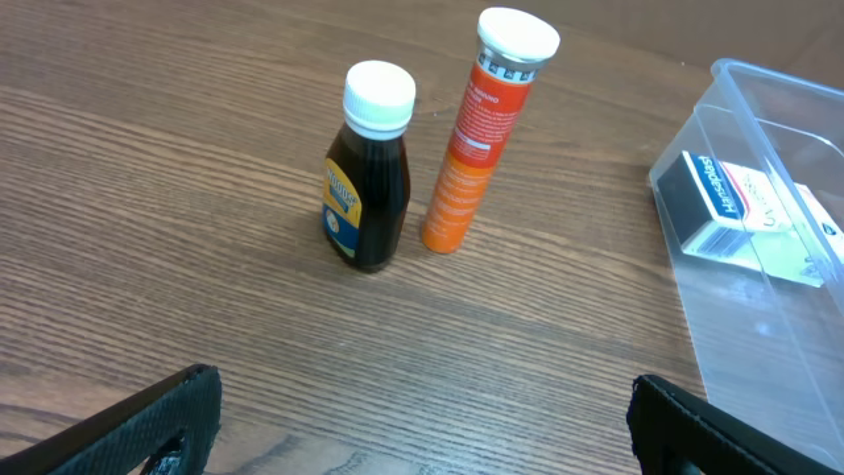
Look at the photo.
My fingers vs the container at (x=760, y=288): how far apart, left to right? Answer in a sentence.
Answer:
With respect to the gripper tips, the lateral displacement of the container at (x=760, y=288) is 17.7 centimetres to the right.
Could you tell me how far to the left or right the dark bottle at (x=367, y=177) is from the fingers? Answer in a sentence.
Answer:
Measured left/right from the fingertips, the dark bottle at (x=367, y=177) sits 2.5 centimetres to the left.
Determine the axial distance between the fingertips and the white cap at (x=379, y=96). Answer in a sentence.
Answer:
Moving straight along its axis, the tool tip reaches the level of the white cap at (x=379, y=96) after 10.9 centimetres.
State the up/down offset of the dark bottle at (x=367, y=177) from the gripper's pointing line in the gripper's own frame. Answer in a sentence.
Answer:
The gripper's vertical error to the dark bottle at (x=367, y=177), expressed in its own frame, is 1.0 centimetres up.
